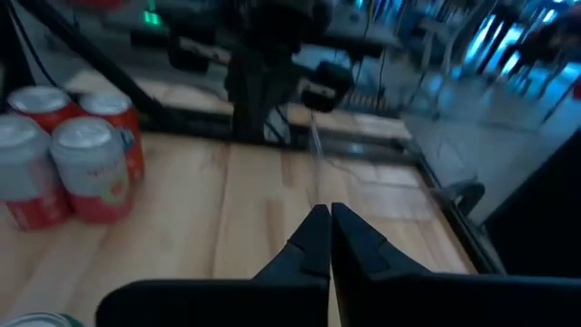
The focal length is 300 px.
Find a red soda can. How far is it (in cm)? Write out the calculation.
Position in the image: (107, 105)
Endpoints: (98, 92), (143, 160)
Span in the image = √((143 - 98)² + (160 - 92)²) = 82 px
Real span ≈ 10.8 cm
Depth = focal length · real span / span in the image = 300 · 10.8 / 82 = 39.5 cm
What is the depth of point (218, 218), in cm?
42.1
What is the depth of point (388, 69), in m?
3.587
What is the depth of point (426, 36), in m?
2.739
